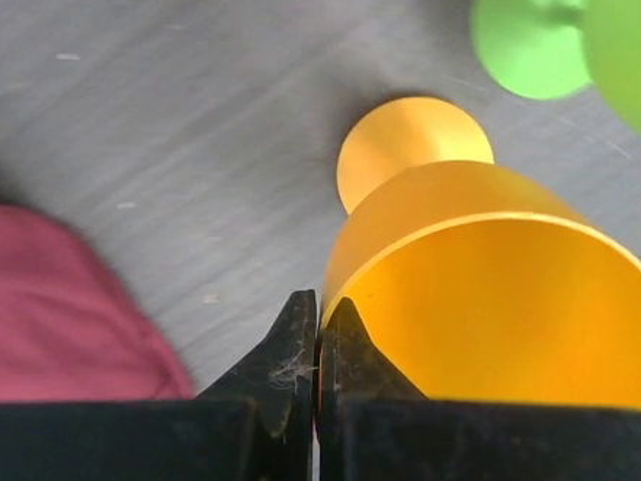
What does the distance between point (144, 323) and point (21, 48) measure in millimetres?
145

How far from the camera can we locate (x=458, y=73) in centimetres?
27.1

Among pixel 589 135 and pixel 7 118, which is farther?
pixel 589 135

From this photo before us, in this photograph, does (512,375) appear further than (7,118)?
No

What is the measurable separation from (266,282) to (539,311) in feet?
0.554

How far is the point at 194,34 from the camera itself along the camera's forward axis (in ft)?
0.844

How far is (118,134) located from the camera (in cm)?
27.1

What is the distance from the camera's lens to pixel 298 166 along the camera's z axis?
0.926 ft

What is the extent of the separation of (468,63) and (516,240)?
132mm

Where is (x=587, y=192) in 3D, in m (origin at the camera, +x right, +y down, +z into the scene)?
(0.141, -0.025, 0.298)

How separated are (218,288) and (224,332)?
2.7cm

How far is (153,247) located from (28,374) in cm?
8.7

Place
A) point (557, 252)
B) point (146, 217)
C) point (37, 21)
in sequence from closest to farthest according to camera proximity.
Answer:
point (557, 252) < point (37, 21) < point (146, 217)

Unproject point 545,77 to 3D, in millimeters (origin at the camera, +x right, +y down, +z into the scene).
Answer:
(108, -78, 270)

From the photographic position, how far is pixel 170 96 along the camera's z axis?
266 mm

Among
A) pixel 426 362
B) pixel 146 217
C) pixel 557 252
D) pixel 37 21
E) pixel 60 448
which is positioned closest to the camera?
pixel 60 448

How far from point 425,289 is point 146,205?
0.159 meters

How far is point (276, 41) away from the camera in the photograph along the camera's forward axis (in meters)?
0.261

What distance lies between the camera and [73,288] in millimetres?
280

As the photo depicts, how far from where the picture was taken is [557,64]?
26.7cm

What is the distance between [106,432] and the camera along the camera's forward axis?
0.033m

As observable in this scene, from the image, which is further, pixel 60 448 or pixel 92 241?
pixel 92 241

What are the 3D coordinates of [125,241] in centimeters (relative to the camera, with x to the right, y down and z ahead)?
(-9.9, 0.1, 29.0)
